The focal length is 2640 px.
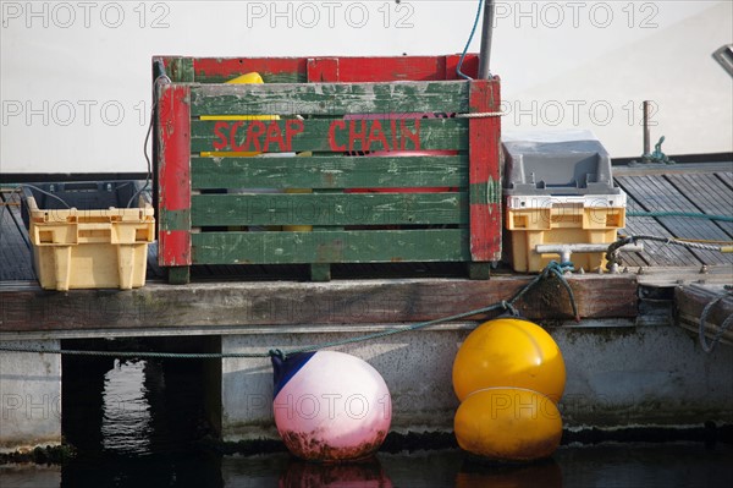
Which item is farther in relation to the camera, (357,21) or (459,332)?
(357,21)

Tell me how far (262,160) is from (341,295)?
0.91 metres

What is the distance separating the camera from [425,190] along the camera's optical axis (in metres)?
15.9

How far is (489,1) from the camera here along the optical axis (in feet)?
51.5

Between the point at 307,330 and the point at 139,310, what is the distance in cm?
99

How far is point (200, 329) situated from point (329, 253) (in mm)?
899

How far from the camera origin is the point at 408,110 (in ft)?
50.7

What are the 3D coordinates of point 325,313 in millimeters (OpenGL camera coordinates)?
(-238, -405, -15352)

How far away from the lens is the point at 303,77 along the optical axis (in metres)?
17.7

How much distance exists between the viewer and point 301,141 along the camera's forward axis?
50.6 ft

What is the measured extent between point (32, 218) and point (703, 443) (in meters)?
4.23

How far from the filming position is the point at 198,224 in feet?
50.4

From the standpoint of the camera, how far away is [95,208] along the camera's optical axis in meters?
18.3

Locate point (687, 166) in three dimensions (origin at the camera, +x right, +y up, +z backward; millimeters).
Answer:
(2817, 676, -23172)

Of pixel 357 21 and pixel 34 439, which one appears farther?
pixel 357 21

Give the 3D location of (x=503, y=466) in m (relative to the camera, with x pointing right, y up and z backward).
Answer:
(0.75, -1.22, -14.49)

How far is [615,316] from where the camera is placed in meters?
15.6

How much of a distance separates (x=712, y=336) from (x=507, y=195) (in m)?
1.79

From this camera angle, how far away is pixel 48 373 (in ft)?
49.5

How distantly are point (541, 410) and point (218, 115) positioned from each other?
2.64m

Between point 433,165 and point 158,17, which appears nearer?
point 433,165
